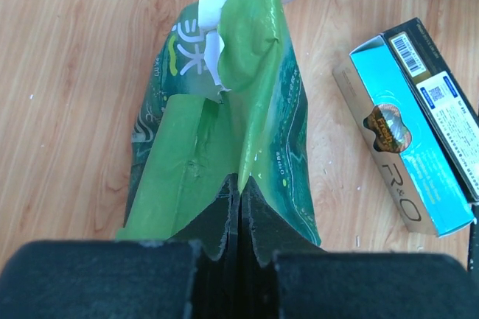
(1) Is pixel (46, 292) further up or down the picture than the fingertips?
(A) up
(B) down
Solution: (B) down
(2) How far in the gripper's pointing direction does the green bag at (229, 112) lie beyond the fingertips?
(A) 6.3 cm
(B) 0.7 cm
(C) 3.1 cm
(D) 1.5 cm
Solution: (C) 3.1 cm
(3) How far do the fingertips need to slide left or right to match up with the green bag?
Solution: Left 0.5 cm.
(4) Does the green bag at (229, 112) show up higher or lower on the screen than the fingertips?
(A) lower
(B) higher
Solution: (B) higher
